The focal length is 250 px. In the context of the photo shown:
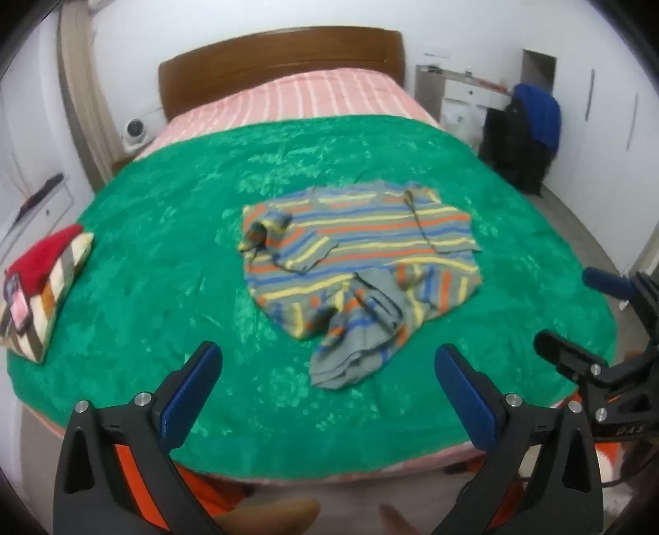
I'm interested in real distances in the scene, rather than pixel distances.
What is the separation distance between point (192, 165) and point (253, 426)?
0.832 metres

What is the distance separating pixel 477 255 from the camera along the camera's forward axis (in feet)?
1.318

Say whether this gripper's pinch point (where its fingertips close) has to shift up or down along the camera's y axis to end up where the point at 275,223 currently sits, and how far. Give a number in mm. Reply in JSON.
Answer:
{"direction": "up", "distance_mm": 115}

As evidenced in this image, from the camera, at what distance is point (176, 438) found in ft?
0.204

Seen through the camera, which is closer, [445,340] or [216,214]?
[445,340]

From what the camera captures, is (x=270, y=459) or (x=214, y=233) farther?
(x=214, y=233)

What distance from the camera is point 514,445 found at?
0.045 metres

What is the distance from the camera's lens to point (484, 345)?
0.947 ft

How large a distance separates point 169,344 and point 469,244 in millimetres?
521

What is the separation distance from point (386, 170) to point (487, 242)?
0.327 metres

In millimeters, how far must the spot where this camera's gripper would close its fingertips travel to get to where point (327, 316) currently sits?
152

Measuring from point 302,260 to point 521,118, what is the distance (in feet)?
6.710

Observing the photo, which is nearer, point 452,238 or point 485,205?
point 452,238

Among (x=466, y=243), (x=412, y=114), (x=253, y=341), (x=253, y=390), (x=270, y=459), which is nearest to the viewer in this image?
(x=270, y=459)

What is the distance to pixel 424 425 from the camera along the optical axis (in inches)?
9.37

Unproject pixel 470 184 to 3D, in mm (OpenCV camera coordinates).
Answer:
(376, -231, 565)

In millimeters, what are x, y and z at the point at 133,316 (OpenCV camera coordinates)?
(-329, 74, 334)

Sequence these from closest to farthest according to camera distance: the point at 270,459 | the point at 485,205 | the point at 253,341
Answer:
the point at 270,459, the point at 253,341, the point at 485,205

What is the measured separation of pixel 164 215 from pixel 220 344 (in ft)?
1.373

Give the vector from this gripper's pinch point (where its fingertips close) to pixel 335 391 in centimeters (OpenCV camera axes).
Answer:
(0.9, 9.9, 13.6)

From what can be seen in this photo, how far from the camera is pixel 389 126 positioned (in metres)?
0.901

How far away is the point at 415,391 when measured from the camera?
260 millimetres

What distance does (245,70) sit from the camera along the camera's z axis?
131.7 cm

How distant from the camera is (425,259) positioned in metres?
0.370

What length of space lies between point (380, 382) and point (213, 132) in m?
1.272

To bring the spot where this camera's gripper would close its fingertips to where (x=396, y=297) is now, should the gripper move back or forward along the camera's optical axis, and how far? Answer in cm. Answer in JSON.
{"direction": "forward", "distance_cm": 15.8}

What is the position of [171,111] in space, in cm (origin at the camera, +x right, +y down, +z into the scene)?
(-121.7, -126.2, 140.8)
